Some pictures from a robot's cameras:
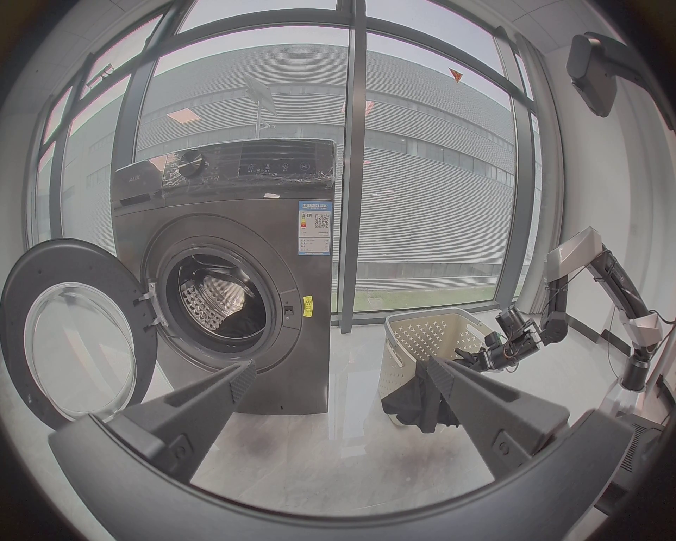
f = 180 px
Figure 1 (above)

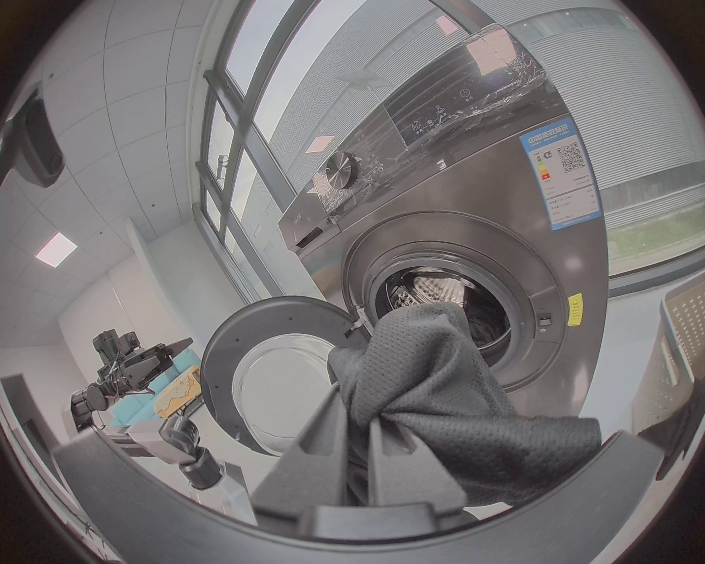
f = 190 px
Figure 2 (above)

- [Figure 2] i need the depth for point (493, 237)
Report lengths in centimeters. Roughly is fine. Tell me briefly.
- Looks like 21 cm.
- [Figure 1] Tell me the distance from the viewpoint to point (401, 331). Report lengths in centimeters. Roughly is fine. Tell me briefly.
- Somewhere near 65 cm.
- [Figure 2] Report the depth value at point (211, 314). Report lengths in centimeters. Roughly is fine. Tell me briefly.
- I'd say 303 cm.
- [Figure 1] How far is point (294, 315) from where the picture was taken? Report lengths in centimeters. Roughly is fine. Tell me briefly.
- It's roughly 42 cm from the lens.
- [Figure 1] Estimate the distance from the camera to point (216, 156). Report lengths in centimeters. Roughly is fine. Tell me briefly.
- Roughly 29 cm.
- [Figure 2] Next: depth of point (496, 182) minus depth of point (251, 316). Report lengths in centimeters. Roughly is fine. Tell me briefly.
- Around -21 cm, I think.
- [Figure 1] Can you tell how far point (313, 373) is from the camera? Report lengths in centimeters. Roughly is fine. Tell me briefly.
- It's about 49 cm away.
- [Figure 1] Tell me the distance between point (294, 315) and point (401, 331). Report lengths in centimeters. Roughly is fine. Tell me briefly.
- Roughly 42 cm.
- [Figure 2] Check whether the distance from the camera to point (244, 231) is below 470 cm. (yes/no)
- yes
